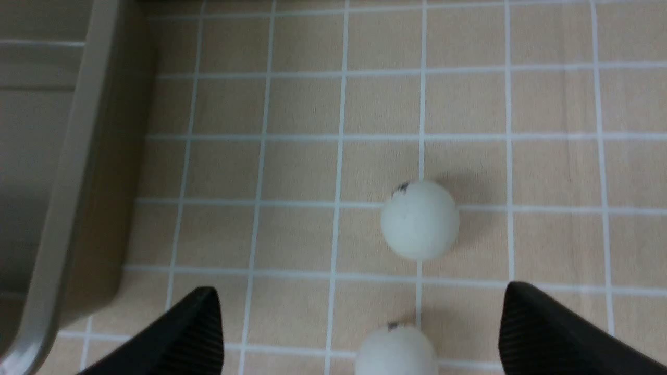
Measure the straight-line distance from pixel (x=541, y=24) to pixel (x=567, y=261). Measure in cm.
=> I get 13.7 centimeters.
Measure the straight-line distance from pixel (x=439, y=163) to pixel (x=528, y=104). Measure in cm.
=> I get 6.0 centimeters.
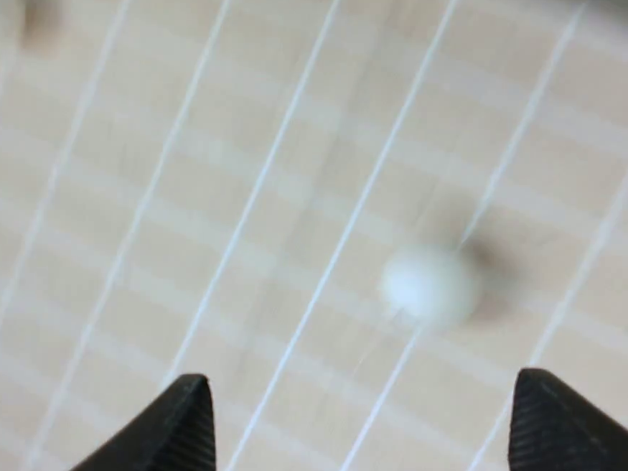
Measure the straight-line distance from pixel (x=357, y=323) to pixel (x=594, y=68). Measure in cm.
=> I get 14.4 centimeters.
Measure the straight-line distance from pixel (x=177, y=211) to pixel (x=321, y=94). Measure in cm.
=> I get 8.6 centimeters.
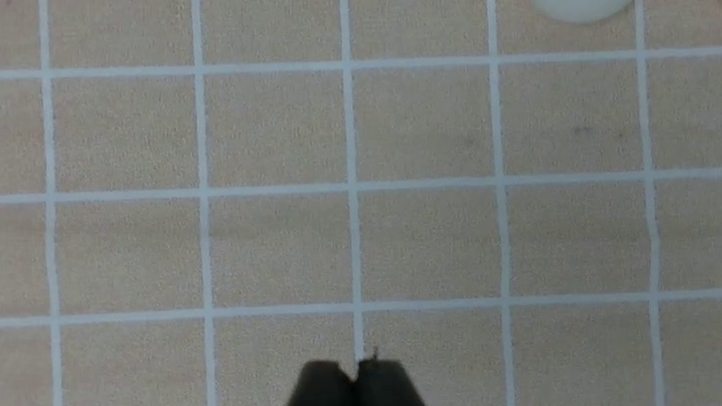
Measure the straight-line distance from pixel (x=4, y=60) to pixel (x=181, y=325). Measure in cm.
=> I get 10.0 centimeters.
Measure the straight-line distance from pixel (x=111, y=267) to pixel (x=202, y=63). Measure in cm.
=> I get 7.1 centimeters.
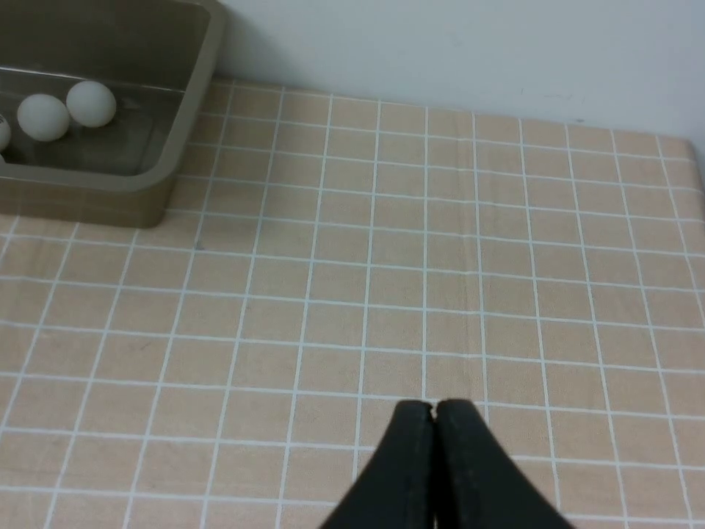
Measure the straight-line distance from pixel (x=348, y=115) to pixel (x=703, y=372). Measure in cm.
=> I get 39.8 centimeters.
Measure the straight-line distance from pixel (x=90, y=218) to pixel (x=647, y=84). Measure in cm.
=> I get 51.9 centimeters.
